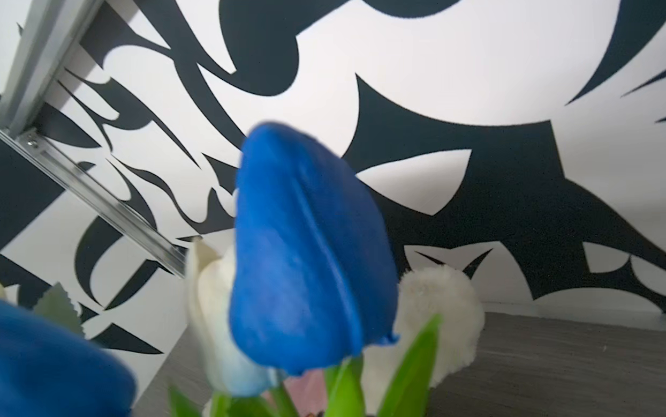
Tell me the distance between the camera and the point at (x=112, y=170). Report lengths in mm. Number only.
602
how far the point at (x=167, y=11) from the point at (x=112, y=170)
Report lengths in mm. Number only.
371
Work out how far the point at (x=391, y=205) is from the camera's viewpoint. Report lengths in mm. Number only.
345
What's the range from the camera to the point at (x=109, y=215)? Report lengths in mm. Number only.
681
